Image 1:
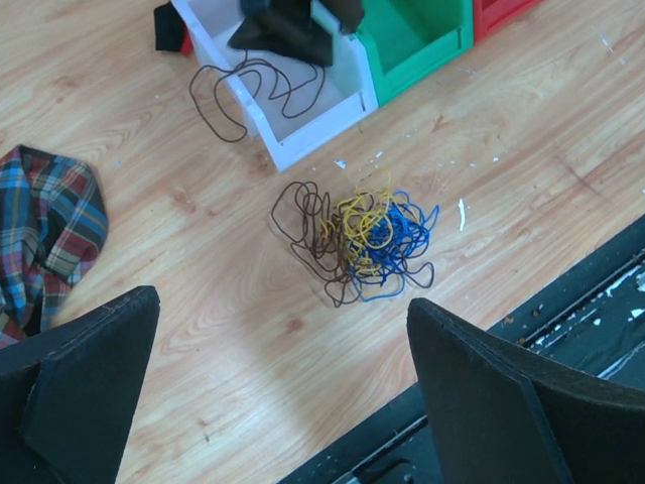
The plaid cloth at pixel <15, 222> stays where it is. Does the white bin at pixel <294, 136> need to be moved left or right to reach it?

left

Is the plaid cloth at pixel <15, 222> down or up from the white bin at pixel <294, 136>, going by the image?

down

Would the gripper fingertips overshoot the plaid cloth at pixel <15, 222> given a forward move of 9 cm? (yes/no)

no

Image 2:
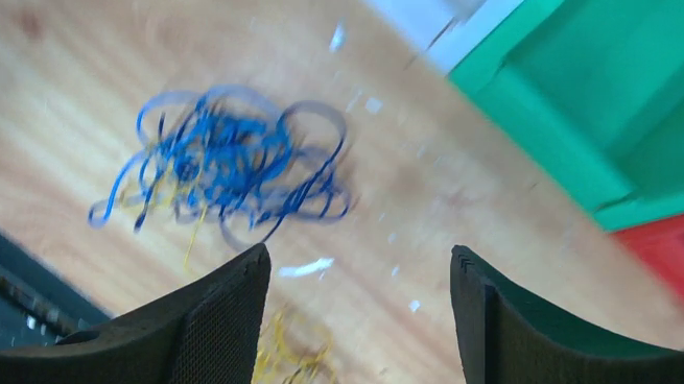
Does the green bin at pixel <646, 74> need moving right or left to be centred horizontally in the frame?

left

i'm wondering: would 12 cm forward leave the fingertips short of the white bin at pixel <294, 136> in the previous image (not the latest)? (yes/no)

yes

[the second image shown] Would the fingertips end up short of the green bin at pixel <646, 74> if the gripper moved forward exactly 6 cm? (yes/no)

yes

